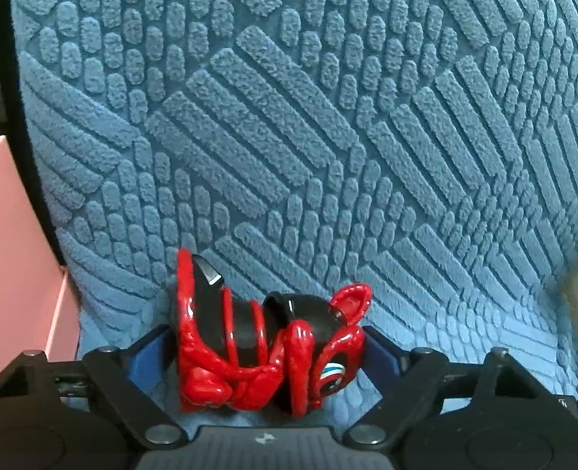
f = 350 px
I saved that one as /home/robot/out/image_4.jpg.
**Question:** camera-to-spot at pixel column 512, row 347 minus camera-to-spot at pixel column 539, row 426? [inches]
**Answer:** roughly 5.5 inches

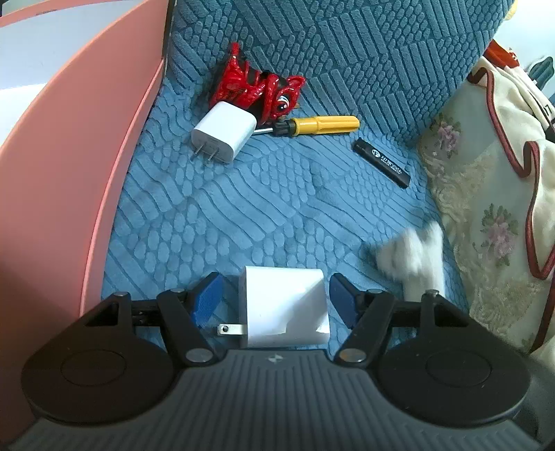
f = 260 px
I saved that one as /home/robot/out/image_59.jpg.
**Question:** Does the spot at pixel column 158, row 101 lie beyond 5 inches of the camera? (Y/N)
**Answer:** Y

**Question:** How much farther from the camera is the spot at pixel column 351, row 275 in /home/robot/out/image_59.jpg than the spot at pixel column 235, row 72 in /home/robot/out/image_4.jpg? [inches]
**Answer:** 3.6 inches

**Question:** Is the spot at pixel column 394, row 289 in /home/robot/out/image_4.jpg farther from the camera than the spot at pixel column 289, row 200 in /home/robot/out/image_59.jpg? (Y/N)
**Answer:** N

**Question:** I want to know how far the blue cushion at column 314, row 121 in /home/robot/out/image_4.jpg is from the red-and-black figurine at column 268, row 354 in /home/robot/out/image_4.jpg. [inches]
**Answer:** roughly 3.5 inches

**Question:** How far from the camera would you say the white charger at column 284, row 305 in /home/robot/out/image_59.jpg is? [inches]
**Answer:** roughly 5.4 inches

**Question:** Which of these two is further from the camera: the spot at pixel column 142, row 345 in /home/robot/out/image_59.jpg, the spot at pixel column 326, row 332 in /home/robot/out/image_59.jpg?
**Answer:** the spot at pixel column 326, row 332 in /home/robot/out/image_59.jpg

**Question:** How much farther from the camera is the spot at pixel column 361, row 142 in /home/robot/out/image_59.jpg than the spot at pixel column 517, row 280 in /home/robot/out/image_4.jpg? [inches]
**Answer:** 3.6 inches

